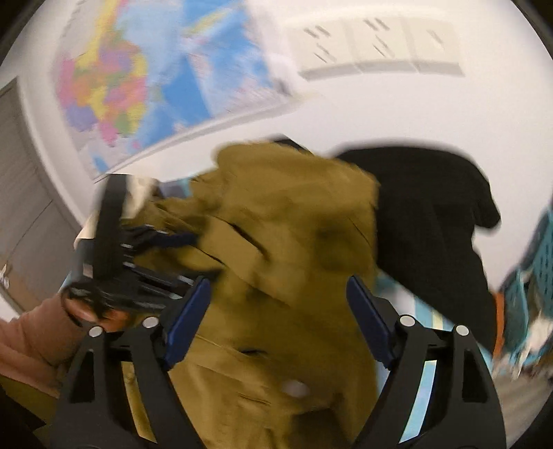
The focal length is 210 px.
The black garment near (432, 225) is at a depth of 17.6 centimeters.
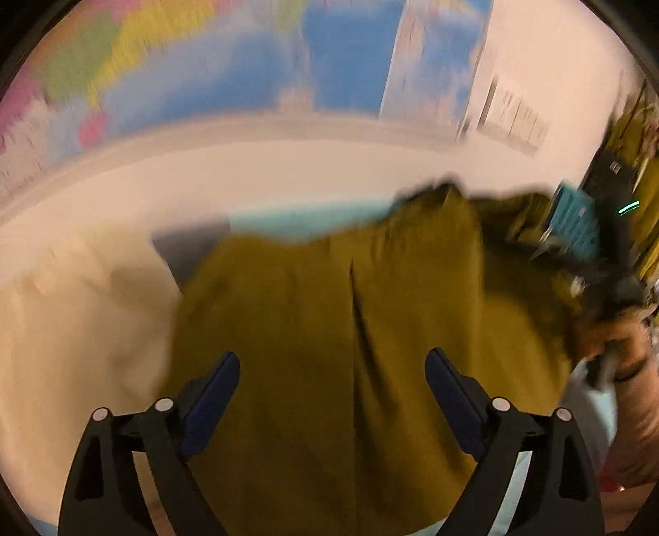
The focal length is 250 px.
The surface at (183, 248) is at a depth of 21.8 centimeters.
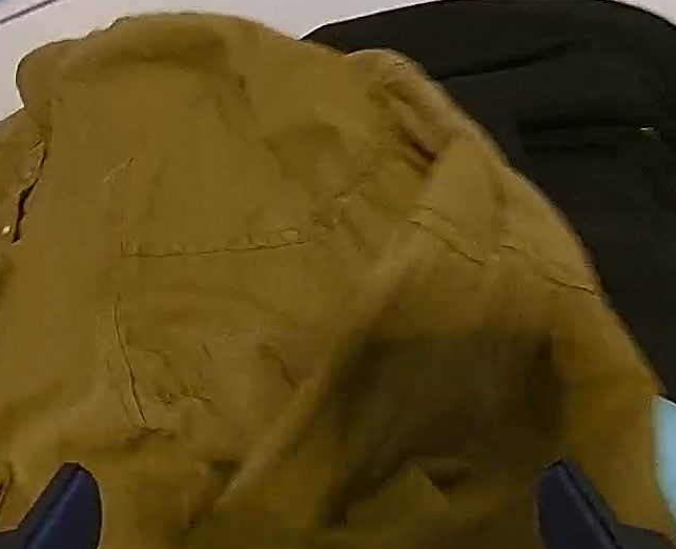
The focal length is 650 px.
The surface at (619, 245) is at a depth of 24.6 centimeters.
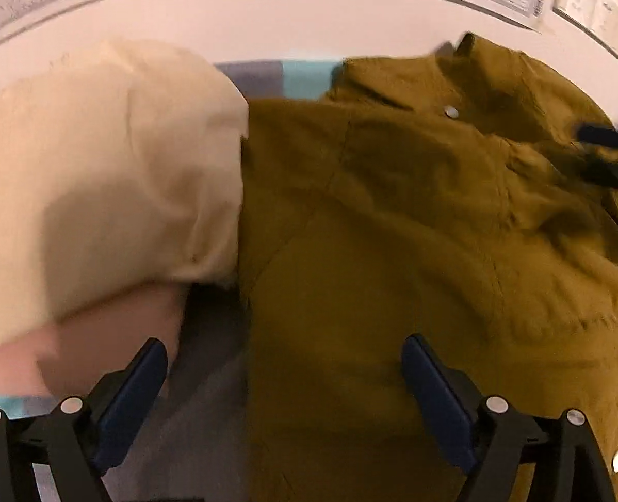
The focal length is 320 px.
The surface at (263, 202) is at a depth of 14.9 centimeters.
